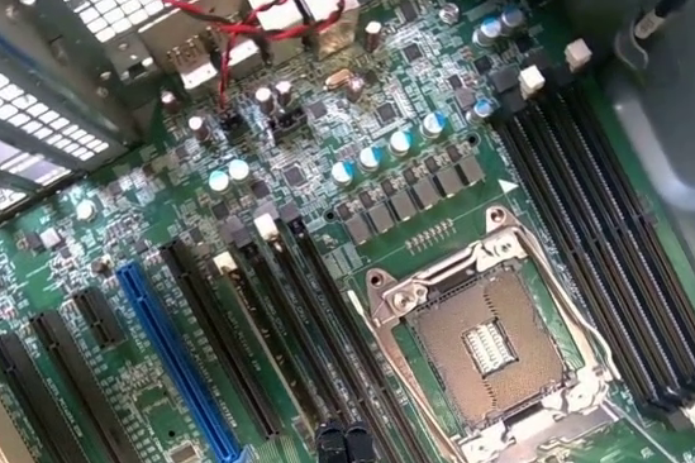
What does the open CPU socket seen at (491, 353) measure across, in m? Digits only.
0.076

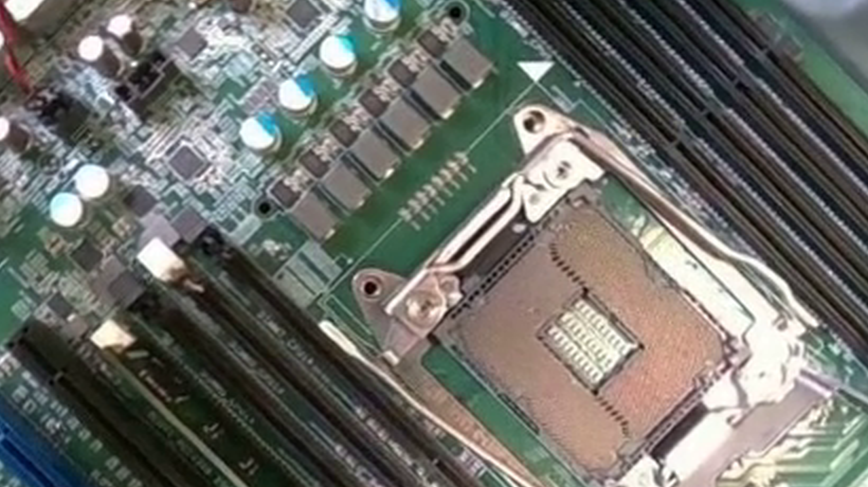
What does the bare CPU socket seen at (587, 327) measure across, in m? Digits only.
0.058

